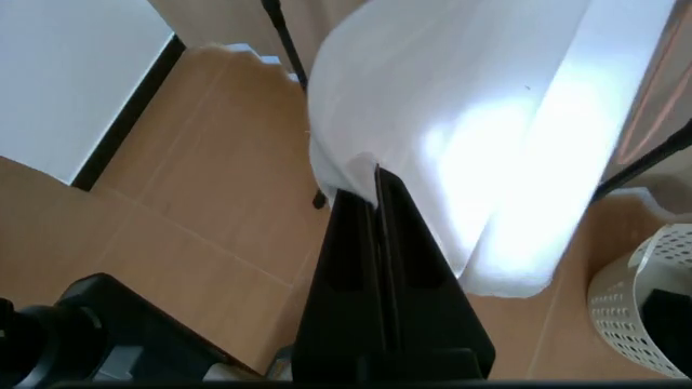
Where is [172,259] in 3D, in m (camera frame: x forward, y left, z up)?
(1.464, 0.714, -0.275)

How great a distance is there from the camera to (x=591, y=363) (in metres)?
1.11

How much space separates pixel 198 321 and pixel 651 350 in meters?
1.40

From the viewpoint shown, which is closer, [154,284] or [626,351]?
[626,351]

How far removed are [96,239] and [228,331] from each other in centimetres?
77.9

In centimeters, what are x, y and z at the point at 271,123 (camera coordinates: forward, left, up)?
(164.5, 33.3, 32.9)

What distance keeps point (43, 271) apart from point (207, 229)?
2.557 ft

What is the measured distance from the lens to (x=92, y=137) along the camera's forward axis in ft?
5.11

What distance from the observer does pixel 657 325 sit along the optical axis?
42.58 inches

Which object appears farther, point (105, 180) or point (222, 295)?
point (105, 180)

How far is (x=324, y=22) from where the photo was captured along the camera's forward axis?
110.9 centimetres

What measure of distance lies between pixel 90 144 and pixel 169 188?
0.39 meters

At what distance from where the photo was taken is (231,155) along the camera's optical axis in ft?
5.30

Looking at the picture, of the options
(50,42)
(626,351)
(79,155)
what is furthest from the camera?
(79,155)

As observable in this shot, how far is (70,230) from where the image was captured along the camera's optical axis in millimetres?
1597

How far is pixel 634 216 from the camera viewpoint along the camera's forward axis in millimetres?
1244

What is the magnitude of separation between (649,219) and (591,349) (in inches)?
20.02

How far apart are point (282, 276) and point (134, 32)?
127.0 cm

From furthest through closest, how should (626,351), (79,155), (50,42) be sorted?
1. (79,155)
2. (50,42)
3. (626,351)

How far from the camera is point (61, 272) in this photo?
60.19 inches

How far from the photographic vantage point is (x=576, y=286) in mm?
1196

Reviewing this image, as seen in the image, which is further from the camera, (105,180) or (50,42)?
(105,180)

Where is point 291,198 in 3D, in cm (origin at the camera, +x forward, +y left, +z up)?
(148.6, 21.8, -1.7)
